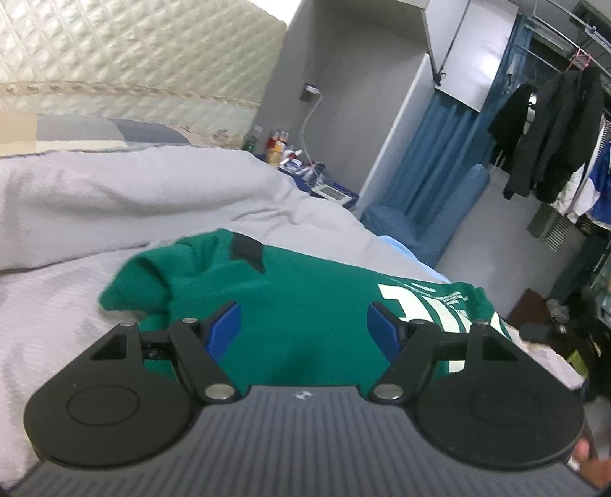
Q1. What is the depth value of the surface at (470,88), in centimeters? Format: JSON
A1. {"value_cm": 164.1}

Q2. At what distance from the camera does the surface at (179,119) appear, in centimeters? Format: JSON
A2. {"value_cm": 77.2}

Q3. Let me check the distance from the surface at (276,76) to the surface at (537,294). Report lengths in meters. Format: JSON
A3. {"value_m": 2.266}

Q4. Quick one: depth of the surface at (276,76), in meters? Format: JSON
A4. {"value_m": 1.114}

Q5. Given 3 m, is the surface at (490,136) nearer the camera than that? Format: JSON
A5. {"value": true}

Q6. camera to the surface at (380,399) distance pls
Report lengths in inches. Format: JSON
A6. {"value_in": 2.3}

